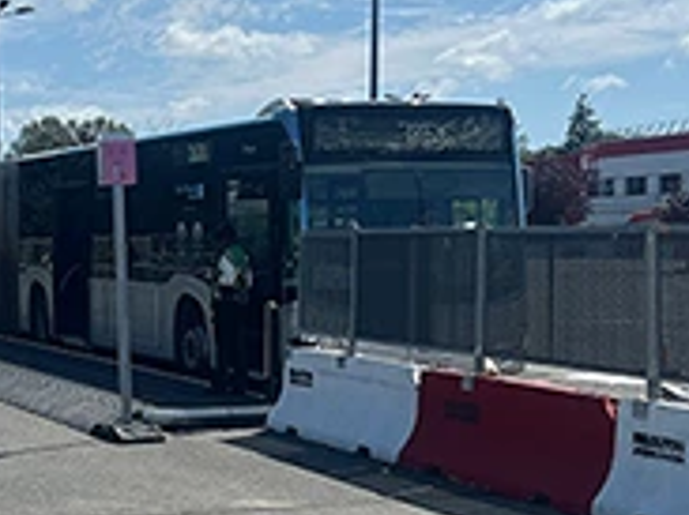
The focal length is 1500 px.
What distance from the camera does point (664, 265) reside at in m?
10.3

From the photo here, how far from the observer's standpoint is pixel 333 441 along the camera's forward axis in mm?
13144

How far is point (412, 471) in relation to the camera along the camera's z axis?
12.0m

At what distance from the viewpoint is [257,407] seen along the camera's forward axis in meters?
15.1

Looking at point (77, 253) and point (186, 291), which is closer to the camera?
point (186, 291)

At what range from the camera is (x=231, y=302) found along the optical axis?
646 inches

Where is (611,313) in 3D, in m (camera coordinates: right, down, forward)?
(1.83, 0.40, 10.84)

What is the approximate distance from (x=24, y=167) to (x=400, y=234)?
12.5 m

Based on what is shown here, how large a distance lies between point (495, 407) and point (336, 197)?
5.50 meters

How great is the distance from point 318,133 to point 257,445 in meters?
4.34

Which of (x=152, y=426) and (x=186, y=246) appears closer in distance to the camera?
(x=152, y=426)

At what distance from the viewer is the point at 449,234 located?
12424mm

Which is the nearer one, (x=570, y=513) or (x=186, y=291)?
(x=570, y=513)

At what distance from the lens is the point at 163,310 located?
19188 millimetres

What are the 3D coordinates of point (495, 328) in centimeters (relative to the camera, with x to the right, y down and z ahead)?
(115, 56, 1198)

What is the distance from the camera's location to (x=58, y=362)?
2085 centimetres

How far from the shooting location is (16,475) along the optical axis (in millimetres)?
11381

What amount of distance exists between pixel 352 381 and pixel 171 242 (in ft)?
20.8

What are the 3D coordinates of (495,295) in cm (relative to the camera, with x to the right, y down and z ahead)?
(114, 30, 1198)

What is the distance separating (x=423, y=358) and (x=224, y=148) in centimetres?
544

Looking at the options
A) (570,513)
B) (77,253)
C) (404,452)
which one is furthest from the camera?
(77,253)

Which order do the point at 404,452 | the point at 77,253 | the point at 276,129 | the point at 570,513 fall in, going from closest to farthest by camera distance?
the point at 570,513, the point at 404,452, the point at 276,129, the point at 77,253

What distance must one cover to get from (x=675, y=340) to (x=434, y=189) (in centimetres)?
681
